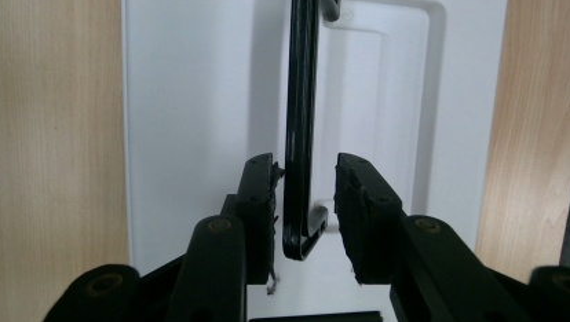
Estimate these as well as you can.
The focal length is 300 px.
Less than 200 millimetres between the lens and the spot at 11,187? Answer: no
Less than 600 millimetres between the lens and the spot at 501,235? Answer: yes
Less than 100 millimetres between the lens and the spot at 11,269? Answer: no
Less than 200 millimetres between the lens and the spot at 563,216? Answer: no
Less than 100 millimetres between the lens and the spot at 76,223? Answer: no
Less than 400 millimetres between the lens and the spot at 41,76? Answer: yes
